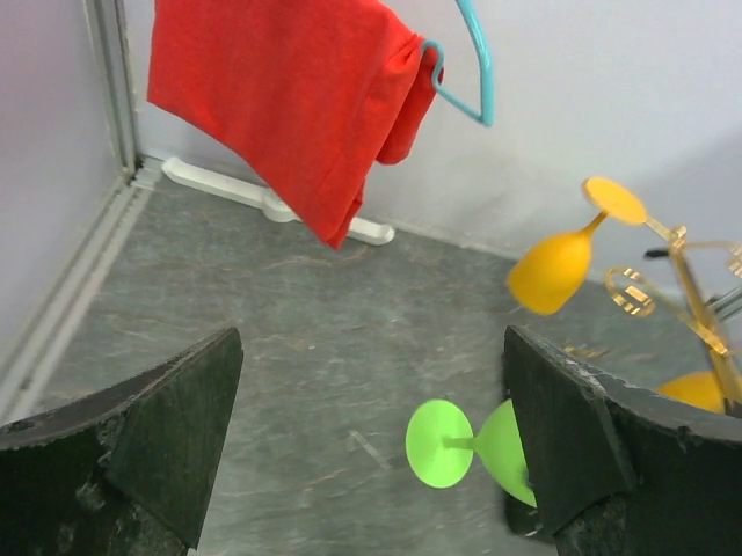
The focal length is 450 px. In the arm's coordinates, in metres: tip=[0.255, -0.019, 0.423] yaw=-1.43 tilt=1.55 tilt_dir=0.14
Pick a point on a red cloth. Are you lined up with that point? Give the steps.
Red cloth: pixel (315, 87)
Spot straight below the gripper: (260, 539)
Gap right in the image ≈ -0.027 m, after correcting for the viewing angle (in raw pixels, the point is right of the landing spot)
Gap up in the image ≈ 0.308 m
Image right, in the arm's axes = (cos(yaw), sin(yaw)) = (cos(-1.43), sin(-1.43)) = (0.140, -0.990)
Image up, in the arm's axes = (-sin(yaw), cos(yaw)) = (0.990, 0.140)
Move = gap right × image right + gap up × image up = -0.027 × (0.140, -0.990) + 0.308 × (0.990, 0.140) = (0.301, 0.070) m
Target = tip + move = (0.255, -0.019) + (0.301, 0.070) = (0.556, 0.051) m
Length of the move = √(0.301² + 0.070²) = 0.309 m
Lined up (within 0.02 m)? 0.309 ≥ 0.02, so no
